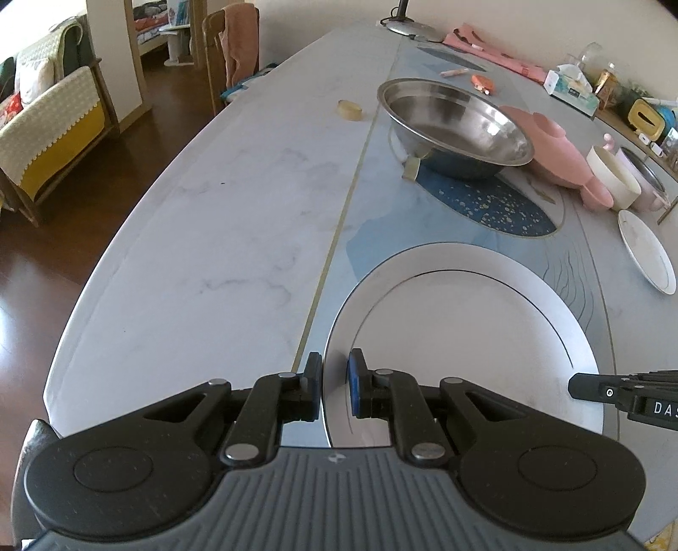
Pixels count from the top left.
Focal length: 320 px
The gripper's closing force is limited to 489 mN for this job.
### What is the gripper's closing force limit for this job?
489 mN

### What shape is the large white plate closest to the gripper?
The plate is round.

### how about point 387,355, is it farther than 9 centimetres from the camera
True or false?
True.

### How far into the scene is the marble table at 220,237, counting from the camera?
Close to 23.9 centimetres.

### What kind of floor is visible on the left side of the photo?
It is a shiny dark brown floor that looks like wood.

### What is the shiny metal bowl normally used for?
It is normally used for holding or mixing food.

